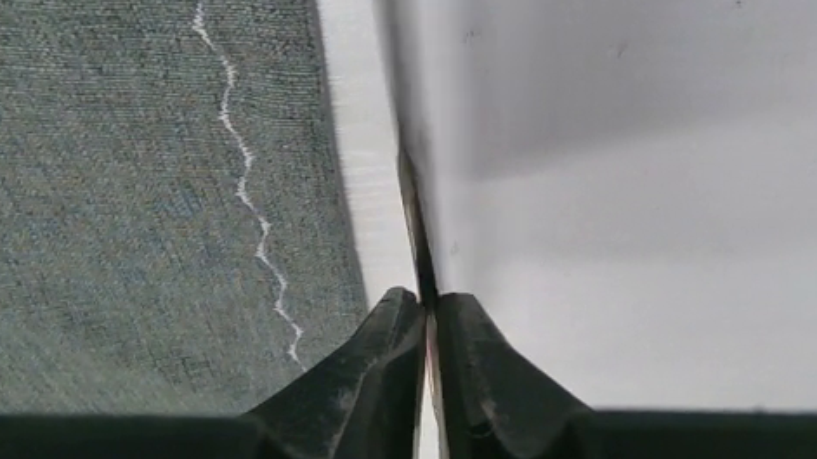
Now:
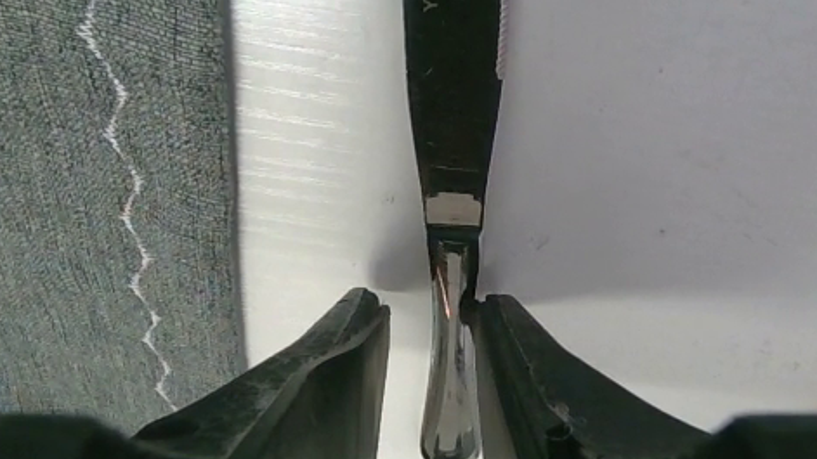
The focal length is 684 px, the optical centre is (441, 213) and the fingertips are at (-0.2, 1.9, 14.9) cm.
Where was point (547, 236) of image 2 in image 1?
[624, 41]
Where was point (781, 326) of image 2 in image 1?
out of view
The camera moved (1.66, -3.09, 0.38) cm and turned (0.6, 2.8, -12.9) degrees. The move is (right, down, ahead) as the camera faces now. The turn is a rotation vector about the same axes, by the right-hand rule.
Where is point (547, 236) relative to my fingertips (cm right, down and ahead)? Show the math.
In image 1: (624, 41)
Lens distortion: small
Without the rotation = (624, 41) rotated by (-0.6, -2.8, 12.9) degrees = (621, 91)
Disparity in y = 91 - 236 = -145 px
Pixels from centre = 91 - 213 = -122 px
Depth = (focal length * move down - pixels from centre * move ahead) / disparity = (684 * (-3.09) - (-122) * 0.38) / (-145) = (-2113.56 - (-46.36)) / (-145) = -2067.2 / (-145) = 14.3 cm
Right of the camera = (x - centre x) * depth / focal length = (547 - 441) * 14.3 / 684 = 2.2 cm
Down from the camera = (y - centre y) * depth / focal length = (236 - 213) * 14.3 / 684 = 0.5 cm
Offset = (right, down, depth) - fingertips = (2.2, 0.5, 14.3) - (-0.2, 1.9, 14.9) = (2.4, -1.4, -0.6) cm
If I closed now, would that point be between the fingertips? maybe
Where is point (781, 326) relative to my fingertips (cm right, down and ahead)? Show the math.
In image 1: out of view, so can't triangulate
Estimated depth ~ 15.2 cm
Right of the camera = (x - centre x) * depth / focal length = (781 - 441) * 15.2 / 684 = 7.6 cm
Down from the camera = (y - centre y) * depth / focal length = (326 - 213) * 15.2 / 684 = 2.5 cm
Offset = (right, down, depth) - fingertips = (7.6, 2.5, 15.2) - (-0.2, 1.9, 14.9) = (7.8, 0.6, 0.3) cm
If I closed now, would that point be between the fingertips? no
